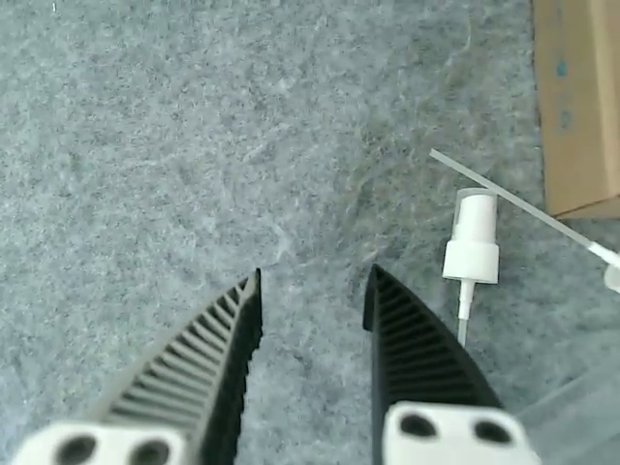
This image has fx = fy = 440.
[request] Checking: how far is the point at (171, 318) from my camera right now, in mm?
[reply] approx. 206 mm
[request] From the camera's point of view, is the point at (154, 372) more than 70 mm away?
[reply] yes
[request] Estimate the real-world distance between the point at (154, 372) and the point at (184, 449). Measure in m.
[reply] approx. 0.024 m
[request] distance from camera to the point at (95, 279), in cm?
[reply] approx. 21.2 cm
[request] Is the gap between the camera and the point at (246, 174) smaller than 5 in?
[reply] no
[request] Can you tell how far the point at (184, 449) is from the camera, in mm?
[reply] approx. 72 mm
